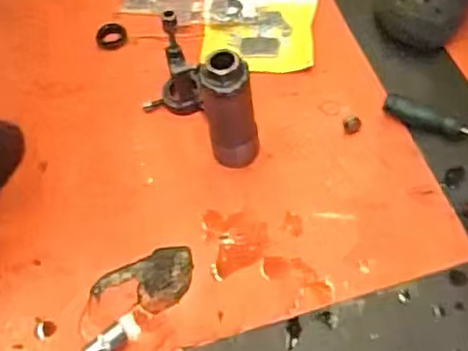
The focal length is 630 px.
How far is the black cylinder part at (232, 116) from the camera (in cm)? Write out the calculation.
Opposite edges: (219, 50), (236, 168)
Actual span ≈ 12.6 cm
Span in the image = √((236 - 219)² + (168 - 50)²) = 119 px
Depth = focal length · actual span / span in the image = 630 · 12.6 / 119 = 66.7 cm
